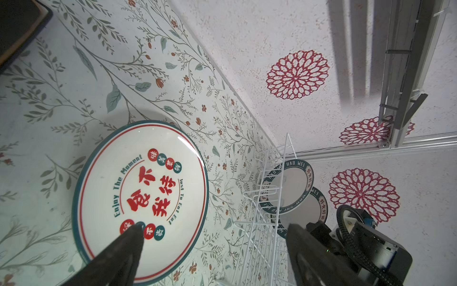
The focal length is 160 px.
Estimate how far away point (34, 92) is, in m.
0.161
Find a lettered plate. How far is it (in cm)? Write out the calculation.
Pixel: (140, 197)
Edge pixels: (82, 170), (202, 228)
Size in pixels = √((202 - 82)² + (228 - 170)²) = 133 px
Real size ≈ 19.5 cm
Depth = focal length × real size / size in pixels = 160 × 19.5 / 133 = 23.5 cm
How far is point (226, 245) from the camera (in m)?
0.359
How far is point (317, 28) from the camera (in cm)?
37.5
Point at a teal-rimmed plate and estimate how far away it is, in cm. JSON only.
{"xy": [311, 210], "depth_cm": 45.7}
